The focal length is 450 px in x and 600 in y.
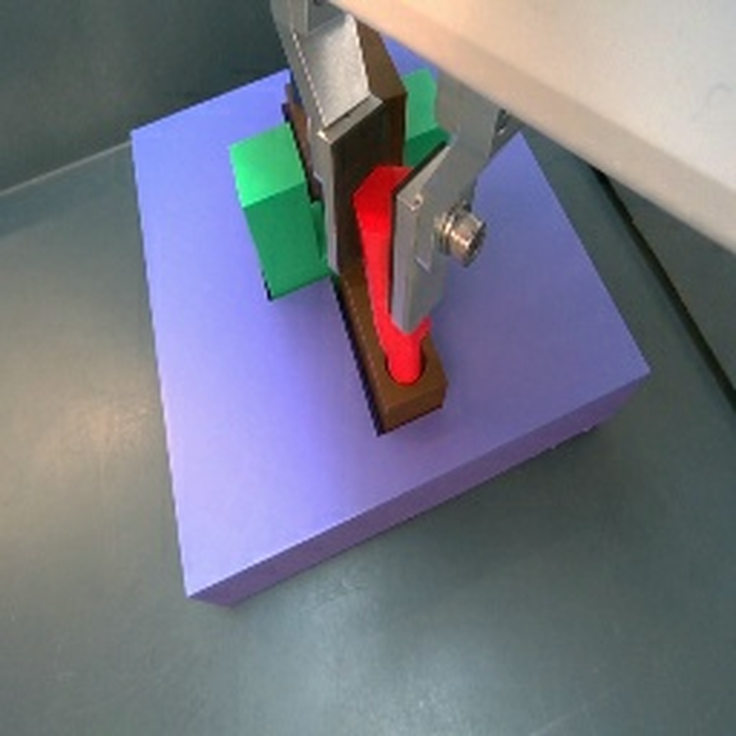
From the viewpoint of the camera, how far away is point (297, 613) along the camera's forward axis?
0.239 meters

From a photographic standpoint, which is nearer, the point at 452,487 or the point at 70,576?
the point at 452,487

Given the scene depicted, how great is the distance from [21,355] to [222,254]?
6.50 inches

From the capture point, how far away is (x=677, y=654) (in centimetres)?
22.2

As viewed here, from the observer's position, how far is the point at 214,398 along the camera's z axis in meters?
0.224

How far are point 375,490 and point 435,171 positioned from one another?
0.122 m

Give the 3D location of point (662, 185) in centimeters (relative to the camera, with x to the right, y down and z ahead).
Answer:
(4.1, -1.8, 6.0)

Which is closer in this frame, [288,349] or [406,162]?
[406,162]

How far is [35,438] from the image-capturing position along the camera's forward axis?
0.923 ft

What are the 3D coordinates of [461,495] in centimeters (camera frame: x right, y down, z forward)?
(5.7, 5.5, 25.4)

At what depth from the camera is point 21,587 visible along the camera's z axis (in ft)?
0.825

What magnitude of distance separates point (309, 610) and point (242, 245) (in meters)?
0.156

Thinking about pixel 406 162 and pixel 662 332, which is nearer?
pixel 406 162

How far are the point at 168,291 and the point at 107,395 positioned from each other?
0.272 feet

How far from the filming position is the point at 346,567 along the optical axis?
245 mm

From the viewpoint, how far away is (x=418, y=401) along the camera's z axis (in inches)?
7.90

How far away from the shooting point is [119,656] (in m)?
0.237

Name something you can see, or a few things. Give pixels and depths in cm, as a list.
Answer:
- brown block (412, 406): 20.2 cm
- red peg (378, 257): 14.6 cm
- board (260, 432): 21.7 cm
